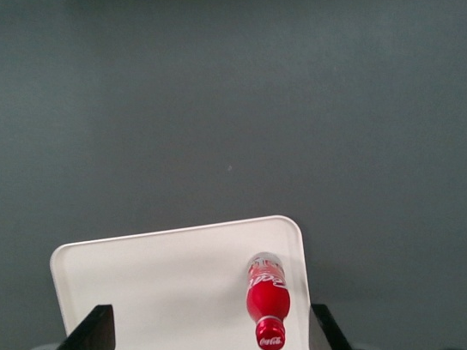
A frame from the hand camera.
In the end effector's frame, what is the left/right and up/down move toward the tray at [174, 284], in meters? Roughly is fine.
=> left by 0.07 meters; down by 0.12 meters
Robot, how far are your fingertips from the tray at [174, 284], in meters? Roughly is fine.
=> 0.37 meters
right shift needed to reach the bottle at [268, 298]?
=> yes
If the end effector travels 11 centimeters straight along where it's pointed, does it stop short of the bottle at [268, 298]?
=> yes
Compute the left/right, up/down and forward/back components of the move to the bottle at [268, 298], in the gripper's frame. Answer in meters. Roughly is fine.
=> right by 0.05 meters; down by 0.09 meters; forward by 0.20 meters
